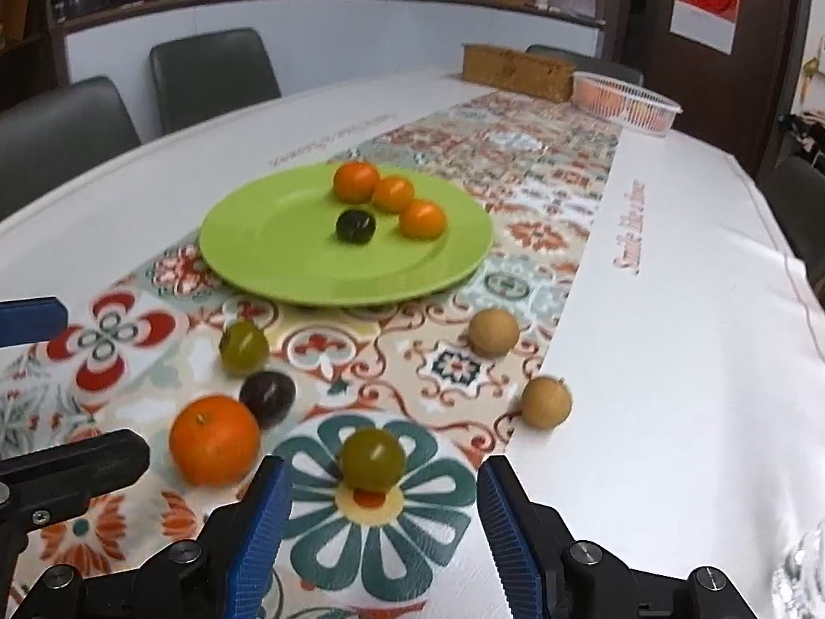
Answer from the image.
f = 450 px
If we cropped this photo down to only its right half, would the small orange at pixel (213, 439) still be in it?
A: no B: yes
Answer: A
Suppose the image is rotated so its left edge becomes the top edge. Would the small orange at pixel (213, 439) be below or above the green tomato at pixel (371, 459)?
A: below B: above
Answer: B
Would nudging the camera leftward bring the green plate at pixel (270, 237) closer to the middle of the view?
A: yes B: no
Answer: A
